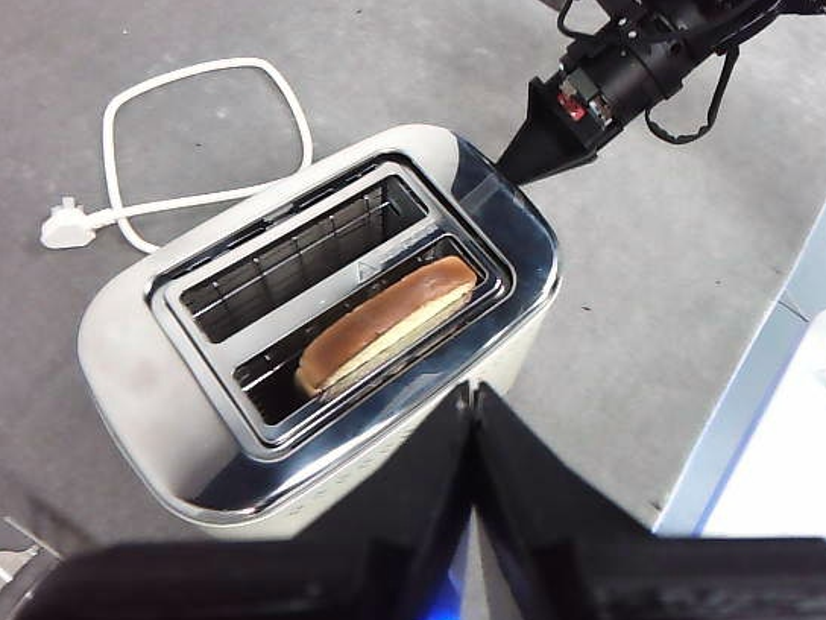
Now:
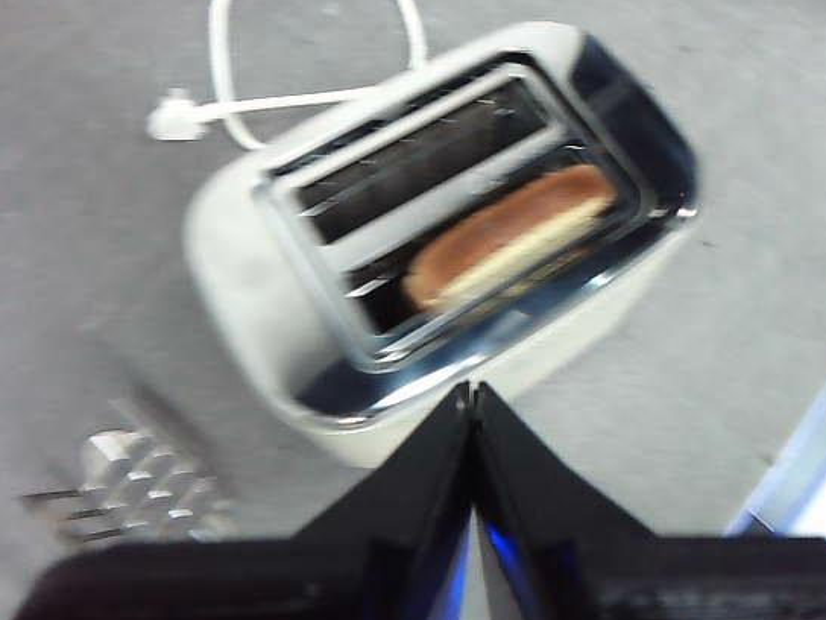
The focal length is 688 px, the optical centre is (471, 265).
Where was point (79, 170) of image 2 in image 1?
out of view
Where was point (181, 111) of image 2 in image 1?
[73, 219]
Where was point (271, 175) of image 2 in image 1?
[164, 279]
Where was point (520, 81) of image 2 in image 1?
[398, 178]
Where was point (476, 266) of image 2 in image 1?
[361, 351]
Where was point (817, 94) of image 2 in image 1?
[671, 169]
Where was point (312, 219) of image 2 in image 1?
[206, 318]
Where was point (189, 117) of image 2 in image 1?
[81, 225]
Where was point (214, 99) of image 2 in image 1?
[107, 205]
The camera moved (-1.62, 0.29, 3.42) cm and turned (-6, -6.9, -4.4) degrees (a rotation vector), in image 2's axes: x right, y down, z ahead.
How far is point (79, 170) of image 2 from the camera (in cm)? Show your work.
In image 1: out of view, so can't triangulate
Estimated depth ≈ 54.6 cm
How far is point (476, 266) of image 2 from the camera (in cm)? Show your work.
In image 1: (361, 351)
Lens distortion: small
Without the rotation = (361, 351) rotated by (6, 6.9, 4.4) degrees = (442, 273)
Disparity in x = 442 − 476 = -34 px
Pixels from centre = 442 − 471 = -29 px
Depth = (focal length × move right − pixels from centre × move ahead) / disparity = (688 × (-1.62) − (-29) × 3.42) / (-34) = (-1114.56 − (-99.18)) / (-34) = -1015.38 / (-34) = 29.9 cm
